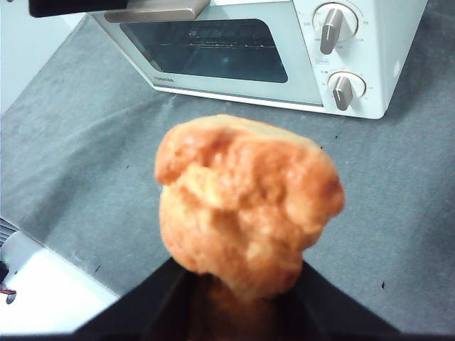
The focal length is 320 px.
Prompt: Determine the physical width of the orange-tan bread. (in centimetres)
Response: 4.8 cm

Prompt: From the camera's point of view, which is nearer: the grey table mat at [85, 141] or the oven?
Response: the oven

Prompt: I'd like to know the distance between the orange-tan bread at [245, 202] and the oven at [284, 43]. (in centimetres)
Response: 27.0 cm

